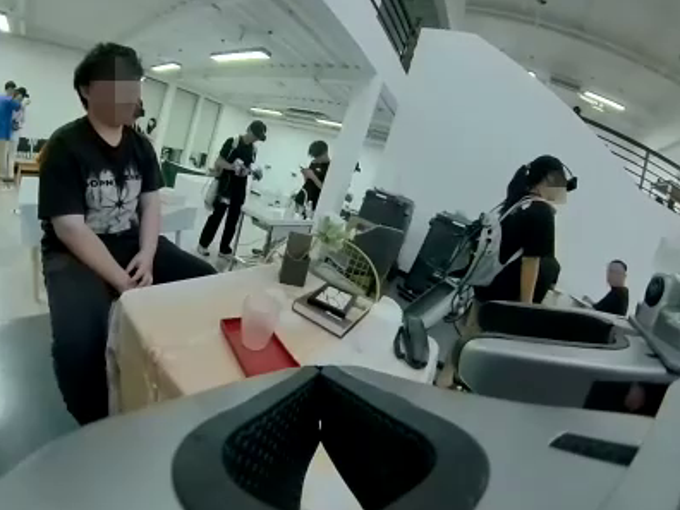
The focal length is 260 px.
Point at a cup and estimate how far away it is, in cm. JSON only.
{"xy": [258, 309], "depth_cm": 47.0}
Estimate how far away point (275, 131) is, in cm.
576.9
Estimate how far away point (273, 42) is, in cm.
293.1
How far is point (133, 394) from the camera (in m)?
0.451
